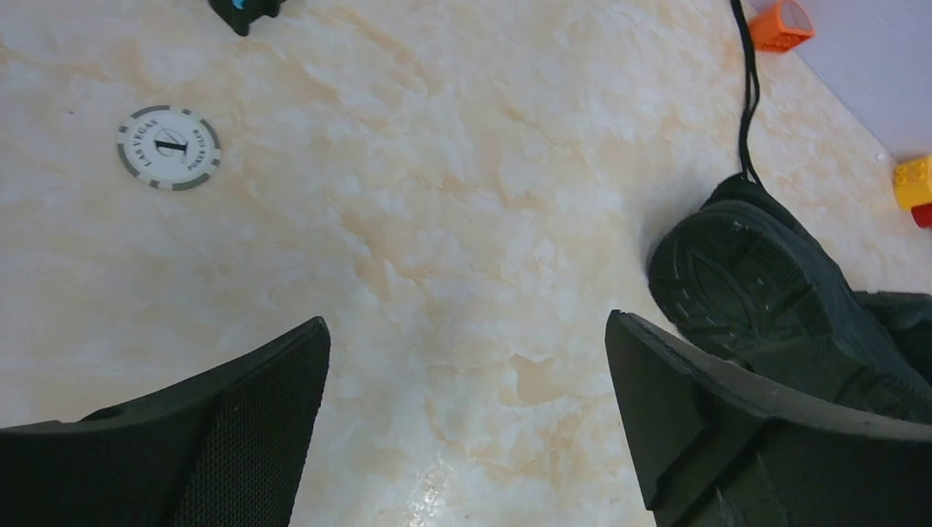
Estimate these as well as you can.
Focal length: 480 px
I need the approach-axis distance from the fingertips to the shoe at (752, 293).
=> About 8.9 centimeters.
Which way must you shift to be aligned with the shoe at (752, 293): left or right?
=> Right.
